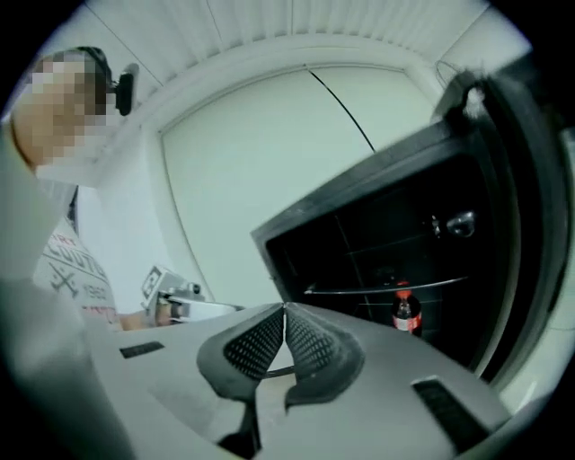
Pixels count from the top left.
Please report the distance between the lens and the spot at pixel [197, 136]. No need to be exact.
0.89 m from the camera.
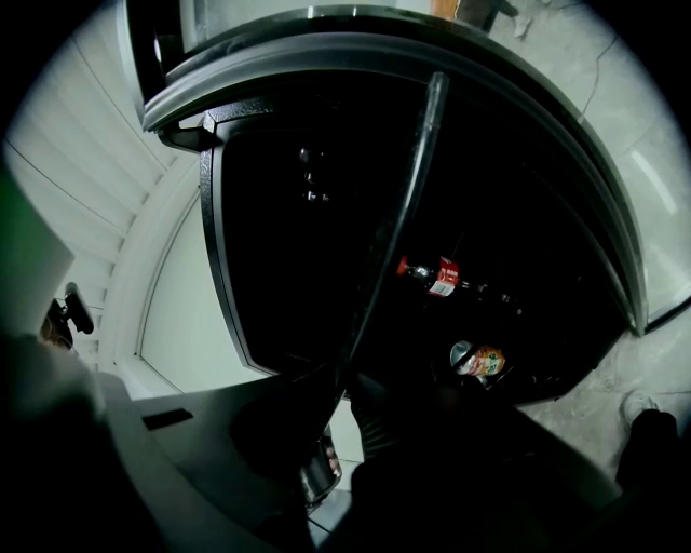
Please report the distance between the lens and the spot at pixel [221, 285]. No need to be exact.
0.17 m from the camera.
